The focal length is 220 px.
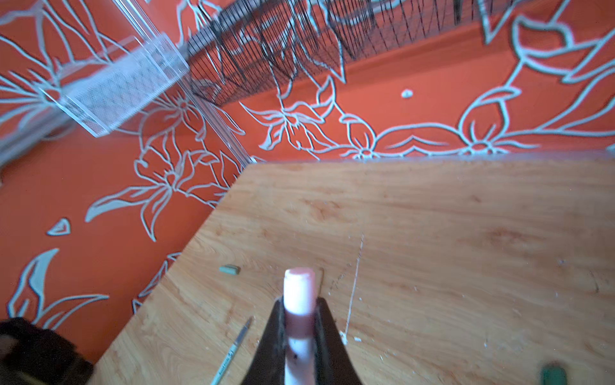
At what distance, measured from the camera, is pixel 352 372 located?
0.06m

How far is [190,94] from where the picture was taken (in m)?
0.71

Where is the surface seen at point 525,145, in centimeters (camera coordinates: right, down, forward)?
(40.8, -6.9, 38.9)

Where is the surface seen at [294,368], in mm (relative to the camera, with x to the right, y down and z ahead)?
(-2, 64, 81)

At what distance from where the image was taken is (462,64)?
351mm

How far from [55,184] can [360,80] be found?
726 mm

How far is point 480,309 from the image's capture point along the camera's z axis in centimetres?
27.4

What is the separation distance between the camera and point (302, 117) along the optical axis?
1.963 ft

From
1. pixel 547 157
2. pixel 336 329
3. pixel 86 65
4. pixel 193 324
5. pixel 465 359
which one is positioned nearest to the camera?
pixel 336 329

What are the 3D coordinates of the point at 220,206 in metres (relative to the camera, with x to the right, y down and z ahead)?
(-0.275, 0.066, 0.745)

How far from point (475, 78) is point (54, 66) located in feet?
2.85

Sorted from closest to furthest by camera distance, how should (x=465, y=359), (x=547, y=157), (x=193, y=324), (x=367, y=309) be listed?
(x=465, y=359) < (x=367, y=309) < (x=547, y=157) < (x=193, y=324)

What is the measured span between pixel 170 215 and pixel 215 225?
150mm

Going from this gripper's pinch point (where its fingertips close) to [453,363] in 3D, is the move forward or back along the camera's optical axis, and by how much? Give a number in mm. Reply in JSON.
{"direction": "forward", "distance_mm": 161}

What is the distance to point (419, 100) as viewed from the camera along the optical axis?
0.42 metres

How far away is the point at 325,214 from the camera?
49.8 cm

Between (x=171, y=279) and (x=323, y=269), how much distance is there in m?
0.46

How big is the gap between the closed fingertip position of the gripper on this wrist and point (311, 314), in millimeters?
15

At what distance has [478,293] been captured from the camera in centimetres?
28.5

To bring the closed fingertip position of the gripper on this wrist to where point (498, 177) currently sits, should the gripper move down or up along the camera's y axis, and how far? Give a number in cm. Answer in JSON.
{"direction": "up", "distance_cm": 6.5}

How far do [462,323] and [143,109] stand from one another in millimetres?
839

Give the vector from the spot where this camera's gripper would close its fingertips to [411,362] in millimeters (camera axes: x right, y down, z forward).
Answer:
(142, 158, 178)

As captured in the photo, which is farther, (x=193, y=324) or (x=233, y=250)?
(x=233, y=250)

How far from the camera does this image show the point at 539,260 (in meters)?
0.28

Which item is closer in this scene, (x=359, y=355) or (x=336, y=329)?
(x=336, y=329)

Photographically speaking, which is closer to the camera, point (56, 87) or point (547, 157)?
point (547, 157)

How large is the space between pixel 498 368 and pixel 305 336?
29.9 cm
